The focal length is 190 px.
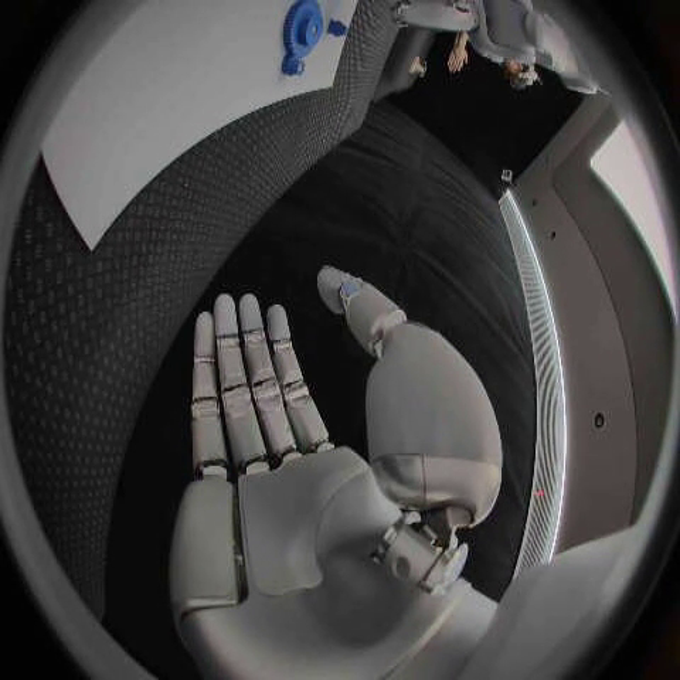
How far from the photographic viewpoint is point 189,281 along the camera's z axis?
0.588 ft

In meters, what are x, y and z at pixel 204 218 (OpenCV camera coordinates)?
(-0.139, -0.103, 0.162)

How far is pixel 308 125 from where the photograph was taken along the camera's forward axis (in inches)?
9.87

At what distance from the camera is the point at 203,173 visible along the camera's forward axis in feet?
0.42

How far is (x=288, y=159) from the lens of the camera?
0.855 feet

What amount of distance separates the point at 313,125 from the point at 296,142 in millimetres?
56

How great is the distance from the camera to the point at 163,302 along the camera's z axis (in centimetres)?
14.9

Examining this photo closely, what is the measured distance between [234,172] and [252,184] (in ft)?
0.16

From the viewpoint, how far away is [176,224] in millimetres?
128

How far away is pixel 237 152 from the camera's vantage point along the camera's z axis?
154 millimetres

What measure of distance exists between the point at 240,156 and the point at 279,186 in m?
0.13

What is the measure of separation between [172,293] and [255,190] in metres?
0.16

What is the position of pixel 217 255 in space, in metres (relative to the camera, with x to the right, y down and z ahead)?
(-0.154, -0.087, 0.215)

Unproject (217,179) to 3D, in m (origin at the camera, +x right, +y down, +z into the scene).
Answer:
(-0.122, -0.133, 0.150)

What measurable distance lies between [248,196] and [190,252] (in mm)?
106

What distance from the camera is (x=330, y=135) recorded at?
359 mm

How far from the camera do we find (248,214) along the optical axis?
24.2 cm

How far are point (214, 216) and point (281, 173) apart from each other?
14.9 centimetres
